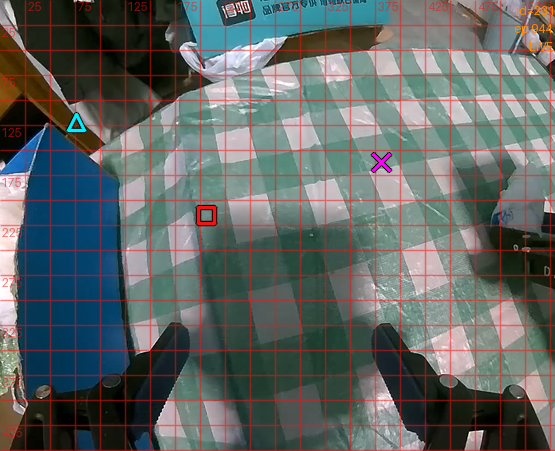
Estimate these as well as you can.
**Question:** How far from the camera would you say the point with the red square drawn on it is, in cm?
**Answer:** 19.2 cm.

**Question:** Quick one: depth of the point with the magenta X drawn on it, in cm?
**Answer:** 21.1 cm.

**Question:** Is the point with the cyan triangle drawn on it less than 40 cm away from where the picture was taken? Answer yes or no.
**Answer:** No.

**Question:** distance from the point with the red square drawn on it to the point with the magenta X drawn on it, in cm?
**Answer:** 14.9 cm.

